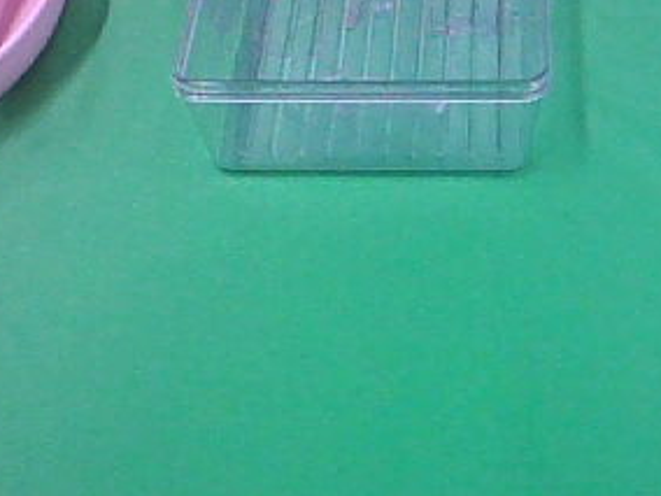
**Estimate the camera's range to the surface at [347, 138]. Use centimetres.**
43.2 centimetres.

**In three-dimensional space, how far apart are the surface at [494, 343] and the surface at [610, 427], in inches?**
1.9 inches.

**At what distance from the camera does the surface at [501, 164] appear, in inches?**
17.2 inches.

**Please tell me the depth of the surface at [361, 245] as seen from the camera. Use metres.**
0.424 metres.

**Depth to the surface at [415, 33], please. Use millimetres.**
489 millimetres.

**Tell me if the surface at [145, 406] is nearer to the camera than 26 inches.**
Yes.

